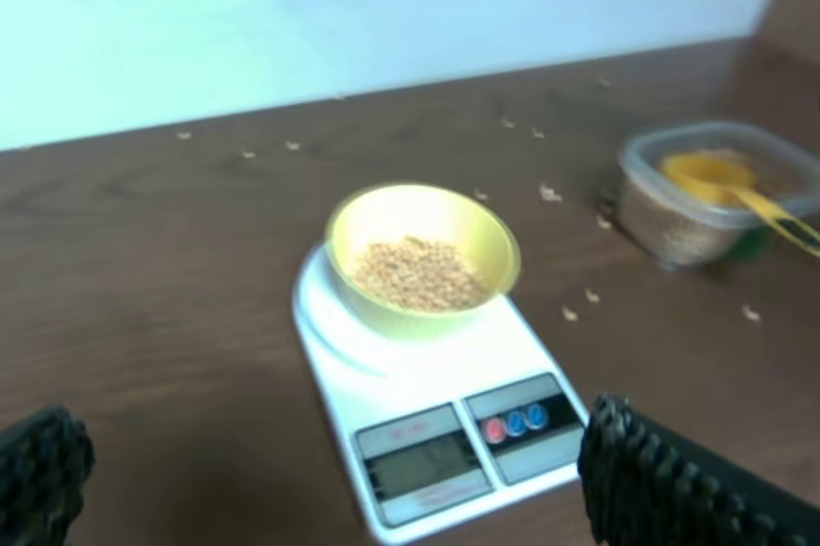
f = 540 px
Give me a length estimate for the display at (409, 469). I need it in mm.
59 millimeters
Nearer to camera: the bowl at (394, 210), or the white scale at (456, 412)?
The white scale
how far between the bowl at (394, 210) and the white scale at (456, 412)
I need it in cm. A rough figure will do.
15 centimeters
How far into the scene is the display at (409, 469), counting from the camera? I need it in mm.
299 millimeters
